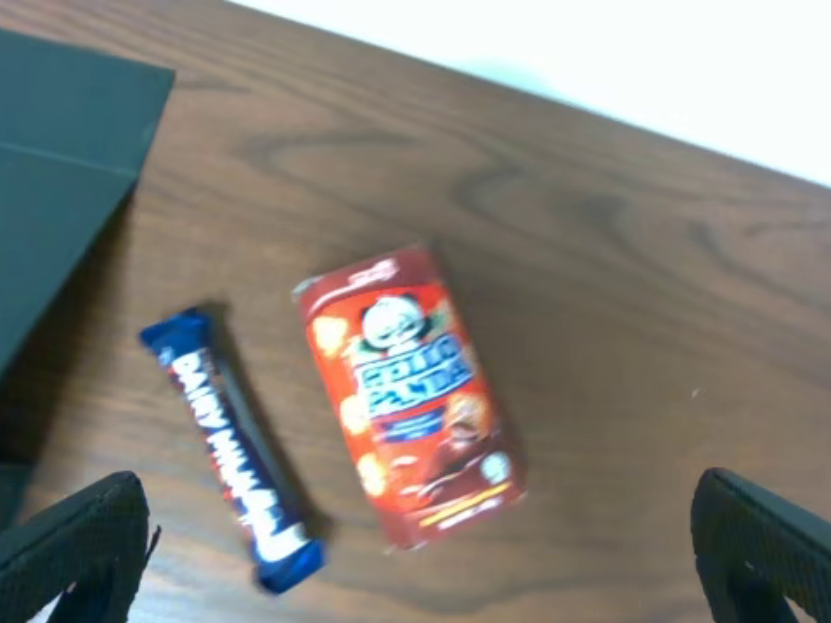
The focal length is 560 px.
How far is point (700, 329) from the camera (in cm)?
36.7
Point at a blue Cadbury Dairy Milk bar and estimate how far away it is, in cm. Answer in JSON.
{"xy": [288, 554], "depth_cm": 26.6}
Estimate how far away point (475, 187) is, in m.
0.368
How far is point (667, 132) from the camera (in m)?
0.410
